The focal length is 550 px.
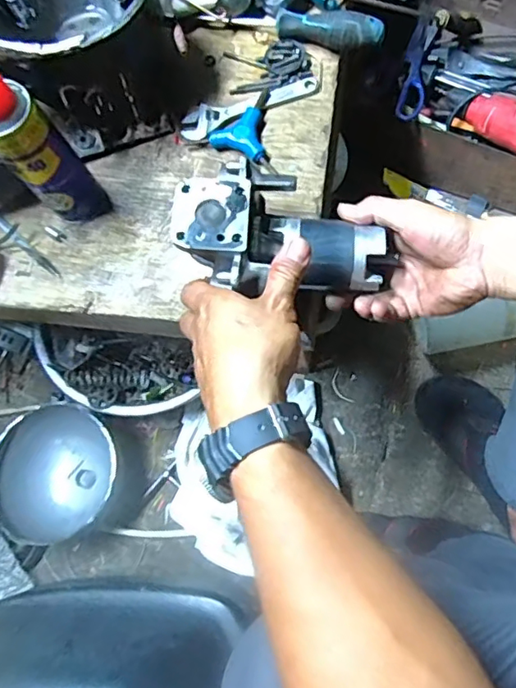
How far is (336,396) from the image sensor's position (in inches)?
31.26

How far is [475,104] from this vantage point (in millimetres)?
720

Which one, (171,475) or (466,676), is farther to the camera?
(171,475)

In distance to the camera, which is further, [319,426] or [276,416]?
[319,426]

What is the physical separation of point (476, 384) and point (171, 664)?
1.662ft

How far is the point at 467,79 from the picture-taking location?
0.762 metres

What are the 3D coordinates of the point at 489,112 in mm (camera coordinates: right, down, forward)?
(317, -318, 707)

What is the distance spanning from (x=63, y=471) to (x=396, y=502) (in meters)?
0.464

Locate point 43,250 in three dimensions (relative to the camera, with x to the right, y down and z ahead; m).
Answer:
(-0.202, -0.091, 0.557)

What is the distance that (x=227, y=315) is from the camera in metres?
0.357

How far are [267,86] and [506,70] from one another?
0.416m

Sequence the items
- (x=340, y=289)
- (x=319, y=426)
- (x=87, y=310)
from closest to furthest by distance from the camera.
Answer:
(x=340, y=289)
(x=87, y=310)
(x=319, y=426)

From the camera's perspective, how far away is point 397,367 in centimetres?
79.4

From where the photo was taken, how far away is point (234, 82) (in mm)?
578

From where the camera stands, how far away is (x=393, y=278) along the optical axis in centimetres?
46.9

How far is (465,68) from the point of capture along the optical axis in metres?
0.765

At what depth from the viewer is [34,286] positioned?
0.547 m

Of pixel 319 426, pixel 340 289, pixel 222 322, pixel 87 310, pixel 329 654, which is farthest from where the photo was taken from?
pixel 319 426

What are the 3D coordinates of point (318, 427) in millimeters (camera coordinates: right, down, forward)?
(87, 115, 764)

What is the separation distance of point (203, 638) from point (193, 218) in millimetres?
372

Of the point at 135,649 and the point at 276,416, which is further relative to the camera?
the point at 135,649

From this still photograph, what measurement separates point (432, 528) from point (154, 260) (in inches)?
18.48

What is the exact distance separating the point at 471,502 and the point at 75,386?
553 mm
